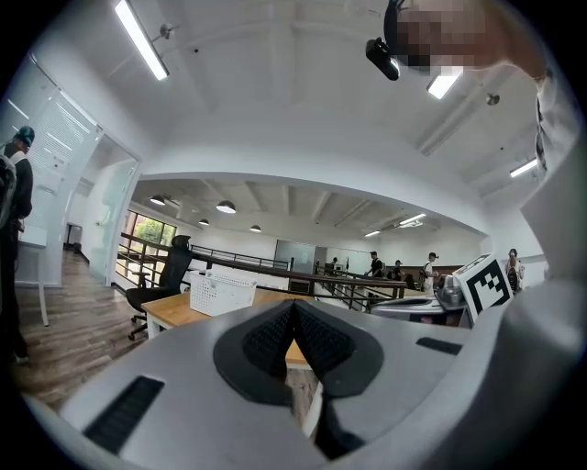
From the camera, how far is the surface at (276, 235)? 6.7 m
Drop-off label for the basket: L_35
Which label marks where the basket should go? L_35
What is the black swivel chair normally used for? It is used for sitting on, usually at a desk.
How far from the basket near (221, 293) is the surface at (326, 169)? 1.8 m
Roughly how much farther back than the surface at (198, 188) is the surface at (341, 262)? 1.3 m
What's the camera depth reading for the basket near (221, 293)? 0.6 m
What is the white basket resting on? A wooden table
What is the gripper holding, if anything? Nothing
